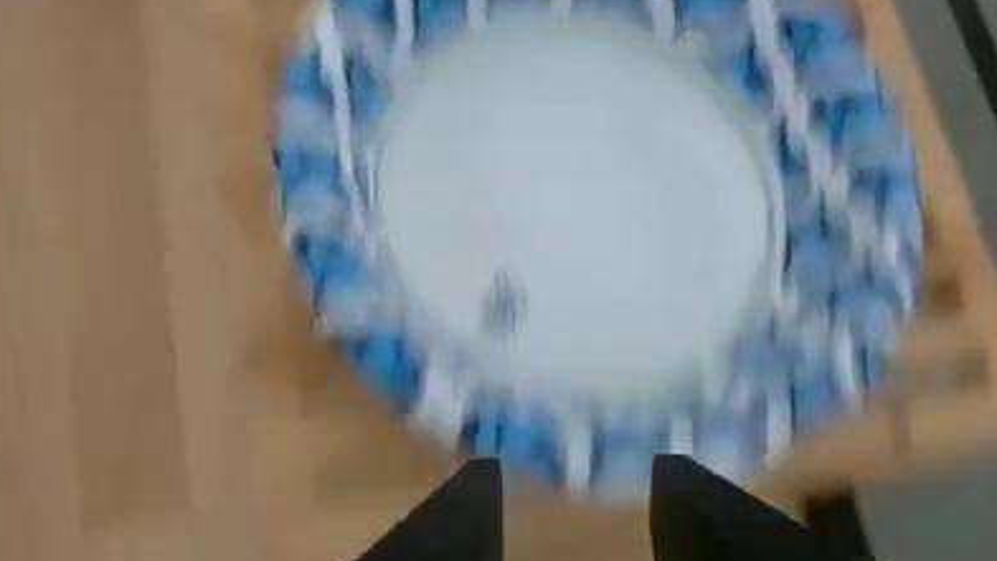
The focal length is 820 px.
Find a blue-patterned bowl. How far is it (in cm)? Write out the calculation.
Location: (599, 178)
Edges: (282, 85), (913, 295)
Size in pixels = sqrt((913 - 282)**2 + (295 - 85)**2) = 665 px
True size ~ 17.1 cm
Depth = focal length * true size / size in pixels = 820 * 17.1 / 665 = 21.1 cm
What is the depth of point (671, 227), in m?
0.23
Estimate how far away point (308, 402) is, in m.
0.22
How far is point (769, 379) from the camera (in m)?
0.20
